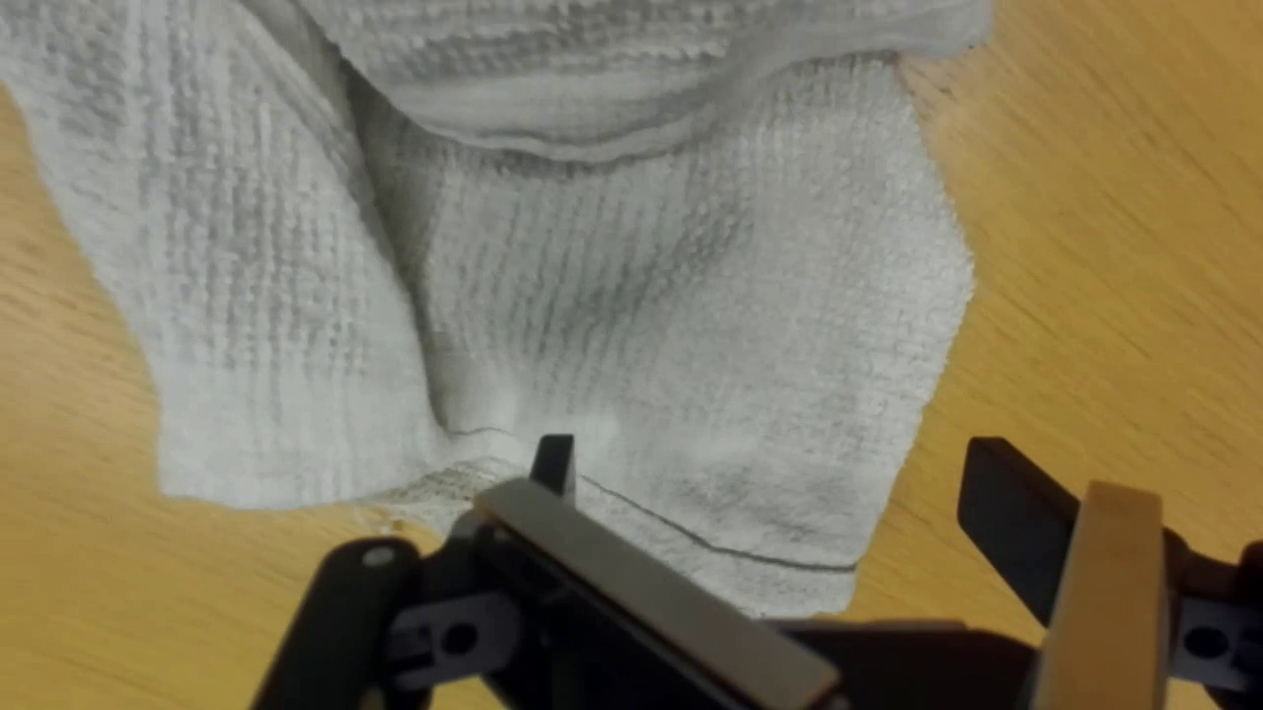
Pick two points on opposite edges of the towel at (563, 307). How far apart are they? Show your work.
True size ≈ 21.0 cm
Opposite edges: (118, 307), (964, 307)
Size in pixels = 964 - 118 = 846 px
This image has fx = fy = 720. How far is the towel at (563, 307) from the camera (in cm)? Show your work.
Depth = focal length × true size / size in pixels = 720 × 21.0 / 846 = 17.9 cm
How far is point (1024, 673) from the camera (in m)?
0.09
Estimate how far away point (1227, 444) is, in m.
0.24
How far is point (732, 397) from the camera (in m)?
0.20
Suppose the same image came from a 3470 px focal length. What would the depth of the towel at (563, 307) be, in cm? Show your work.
Depth = focal length × true size / size in pixels = 3470 × 21.0 / 846 = 86.1 cm
